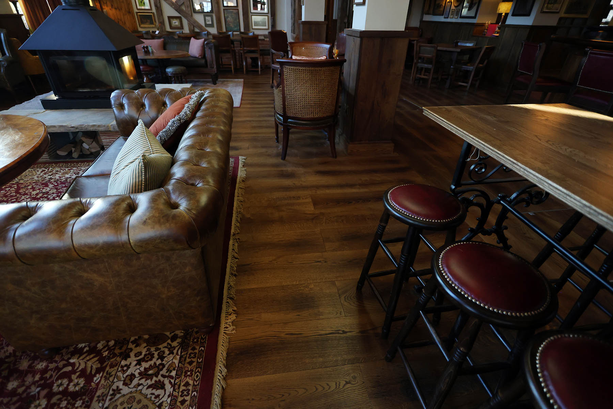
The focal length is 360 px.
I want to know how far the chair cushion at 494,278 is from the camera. The distance between the lens and the chair cushion at 494,278 is 1.19 m.
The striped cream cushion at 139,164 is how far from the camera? By my estimate, the striped cream cushion at 139,164 is 1.49 m from the camera.
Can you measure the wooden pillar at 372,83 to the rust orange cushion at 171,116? The distance separating the wooden pillar at 372,83 and the rust orange cushion at 171,116 is roughly 1.99 m.
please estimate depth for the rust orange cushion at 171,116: Seen from the camera, the rust orange cushion at 171,116 lies at a depth of 2.15 m.
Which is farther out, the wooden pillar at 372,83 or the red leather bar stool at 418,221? Between the wooden pillar at 372,83 and the red leather bar stool at 418,221, the object deeper in the scene is the wooden pillar.
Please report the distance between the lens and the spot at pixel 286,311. The spot at pixel 286,311 appears at a camera distance of 1.92 m.
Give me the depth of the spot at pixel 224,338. Relative to the camera, the spot at pixel 224,338 sits at a depth of 1.76 m.
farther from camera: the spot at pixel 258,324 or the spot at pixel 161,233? Between the spot at pixel 258,324 and the spot at pixel 161,233, the object deeper in the scene is the spot at pixel 258,324.
